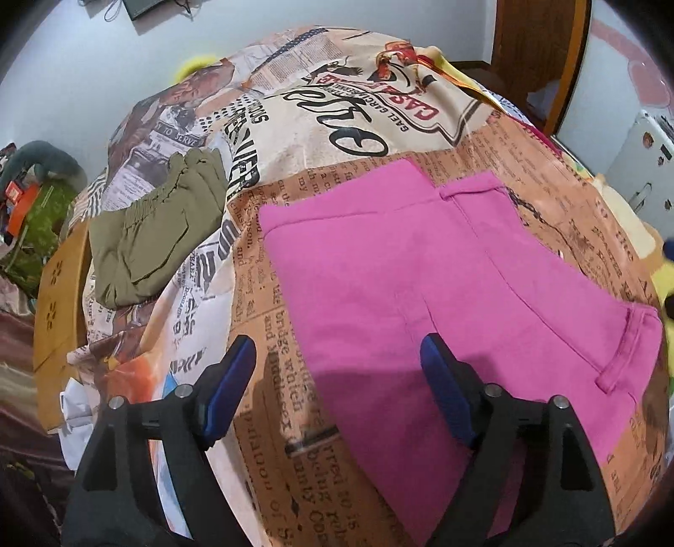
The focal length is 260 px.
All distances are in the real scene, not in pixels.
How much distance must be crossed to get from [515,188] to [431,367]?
0.26m

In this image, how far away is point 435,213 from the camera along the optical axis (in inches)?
6.75

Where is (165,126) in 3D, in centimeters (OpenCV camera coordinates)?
(-38.7, -32.6, 41.6)

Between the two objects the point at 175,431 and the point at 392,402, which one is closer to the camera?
the point at 175,431

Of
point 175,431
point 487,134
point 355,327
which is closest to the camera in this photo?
point 175,431

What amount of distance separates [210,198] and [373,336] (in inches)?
9.73

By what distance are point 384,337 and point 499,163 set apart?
0.888 feet

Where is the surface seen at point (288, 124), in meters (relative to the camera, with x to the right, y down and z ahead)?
(-0.058, -0.174, 0.267)

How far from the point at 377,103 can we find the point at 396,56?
0.13 meters

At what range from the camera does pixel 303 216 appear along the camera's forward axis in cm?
18.4

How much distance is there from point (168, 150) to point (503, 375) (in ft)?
2.04

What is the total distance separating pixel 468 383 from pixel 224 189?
29.1 cm

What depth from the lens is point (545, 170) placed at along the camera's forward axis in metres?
0.22

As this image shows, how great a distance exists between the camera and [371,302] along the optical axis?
138 millimetres

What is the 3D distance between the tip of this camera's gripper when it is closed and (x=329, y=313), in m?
0.01

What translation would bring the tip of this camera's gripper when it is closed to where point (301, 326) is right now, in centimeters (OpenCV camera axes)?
(-2.0, -0.5, 0.7)

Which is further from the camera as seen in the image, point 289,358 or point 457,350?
point 289,358

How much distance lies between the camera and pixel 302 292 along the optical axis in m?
0.15

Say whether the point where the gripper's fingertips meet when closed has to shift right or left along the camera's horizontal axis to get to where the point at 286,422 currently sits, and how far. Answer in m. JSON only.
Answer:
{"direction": "left", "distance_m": 0.026}

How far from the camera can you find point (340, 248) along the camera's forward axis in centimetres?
16.2

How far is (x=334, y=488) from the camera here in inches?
3.41

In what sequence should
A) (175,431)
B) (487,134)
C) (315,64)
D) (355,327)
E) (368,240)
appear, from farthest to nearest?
(315,64) → (487,134) → (368,240) → (355,327) → (175,431)

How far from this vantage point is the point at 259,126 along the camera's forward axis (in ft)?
0.92

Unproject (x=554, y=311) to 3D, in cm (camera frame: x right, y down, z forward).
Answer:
(12.7, 2.3, 11.2)

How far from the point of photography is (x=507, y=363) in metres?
0.10

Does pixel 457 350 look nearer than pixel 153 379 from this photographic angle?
Yes

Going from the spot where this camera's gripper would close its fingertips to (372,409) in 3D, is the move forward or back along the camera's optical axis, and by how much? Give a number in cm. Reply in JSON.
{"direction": "back", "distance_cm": 2.6}
